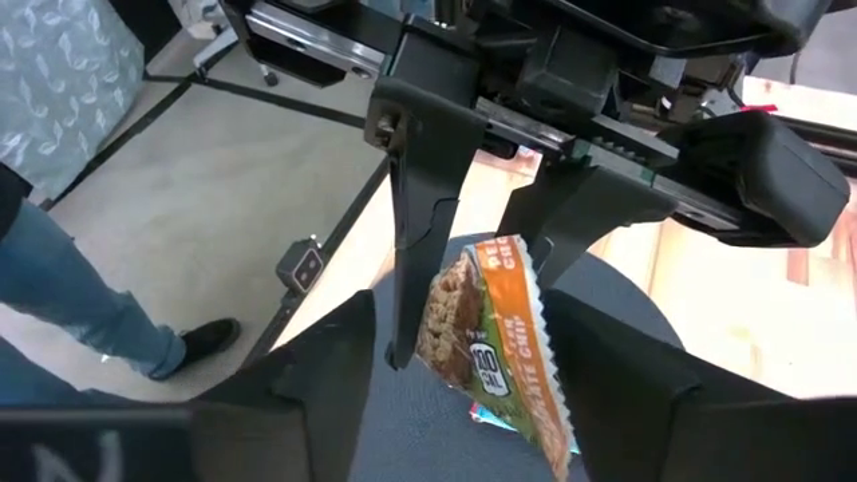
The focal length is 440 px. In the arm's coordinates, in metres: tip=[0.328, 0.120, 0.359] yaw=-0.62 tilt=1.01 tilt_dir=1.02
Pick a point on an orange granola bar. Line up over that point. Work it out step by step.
Orange granola bar: at (498, 334)
Spot straight below the gripper: (468, 311)
Offset right in the picture ≈ 0.005 m
Offset up in the picture ≈ -0.017 m
Picture right, in the arm's axes = (cos(yaw), sin(yaw)) = (cos(-0.62), sin(-0.62)) = (0.814, -0.581)
Picture up, in the arm's axes = (-sin(yaw), cos(yaw)) = (0.581, 0.814)
Move = offset right · picture right + offset up · picture up = 0.005 · (0.814, -0.581) + (-0.017) · (0.581, 0.814) = (-0.006, -0.017) m
Goal = tip + move = (0.328, 0.120) + (-0.006, -0.017) = (0.322, 0.103) m
Distance to move = √((-0.006)² + (-0.017)²) = 0.018 m
Lined up to begin with (within 0.02 m)? 0.018 < 0.02, so yes
